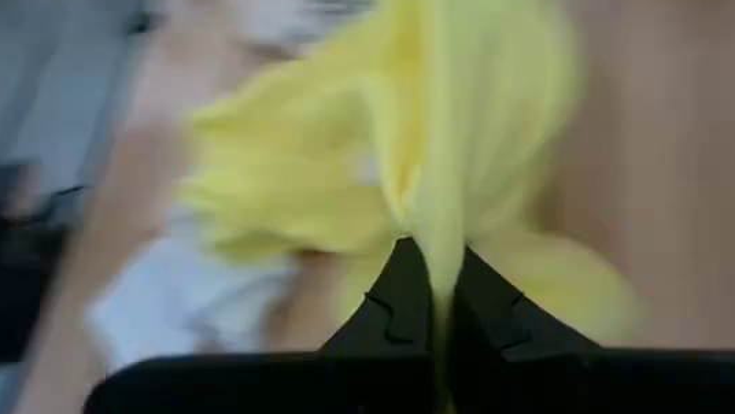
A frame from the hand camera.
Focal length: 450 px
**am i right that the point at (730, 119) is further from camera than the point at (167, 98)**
No.

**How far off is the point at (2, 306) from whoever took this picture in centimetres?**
52.9 centimeters.

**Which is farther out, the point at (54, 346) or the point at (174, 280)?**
The point at (54, 346).

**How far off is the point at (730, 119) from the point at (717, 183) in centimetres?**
5.1 centimeters.

